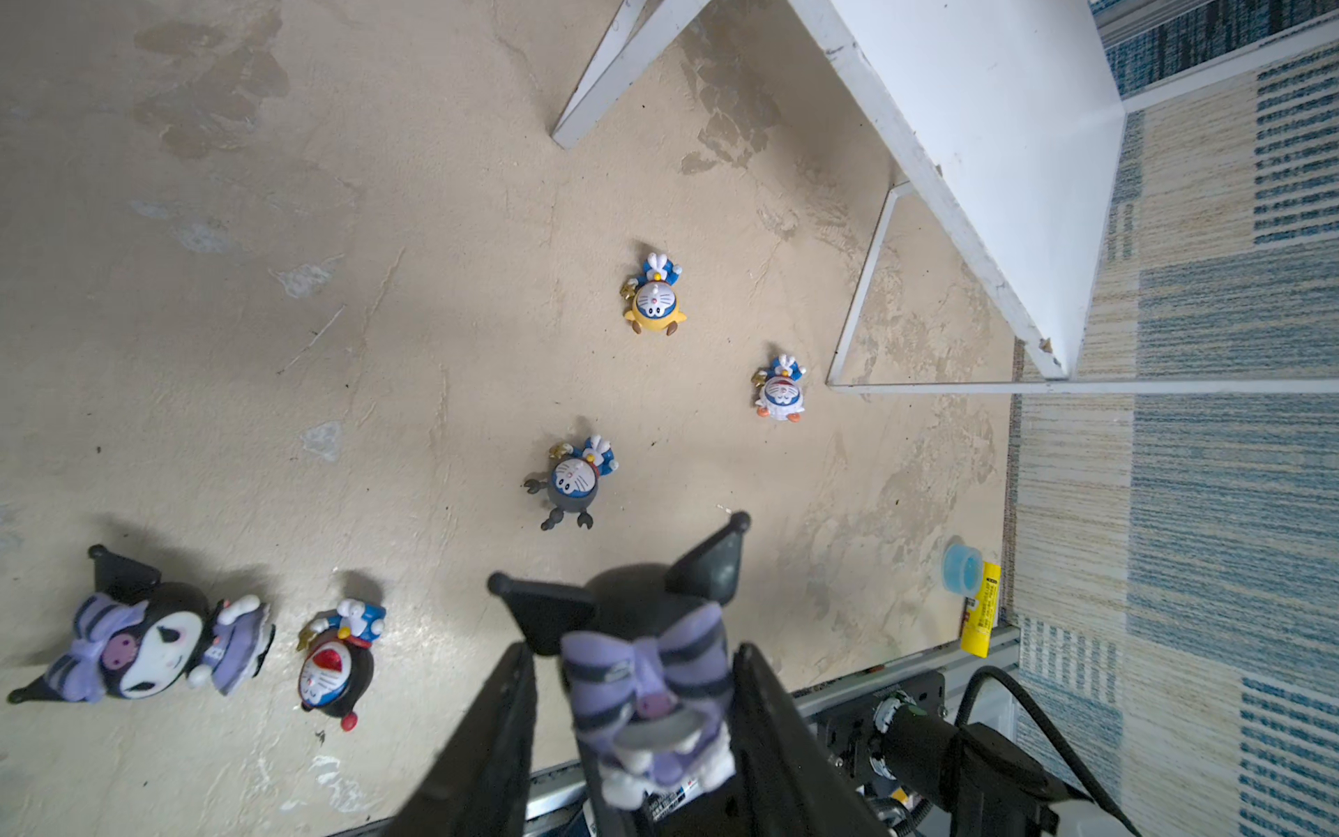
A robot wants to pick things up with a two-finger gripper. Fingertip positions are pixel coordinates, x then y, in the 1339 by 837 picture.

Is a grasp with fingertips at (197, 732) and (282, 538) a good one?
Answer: No

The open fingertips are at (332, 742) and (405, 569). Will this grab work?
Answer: Yes

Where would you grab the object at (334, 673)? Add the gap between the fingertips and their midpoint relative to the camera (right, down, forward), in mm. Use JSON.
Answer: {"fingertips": [[281, 638], [398, 656]], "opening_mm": 50, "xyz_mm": [-140, 107, 220]}

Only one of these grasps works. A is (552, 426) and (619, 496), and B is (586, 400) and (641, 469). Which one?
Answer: A

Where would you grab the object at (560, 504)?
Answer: [[540, 451], [599, 507]]

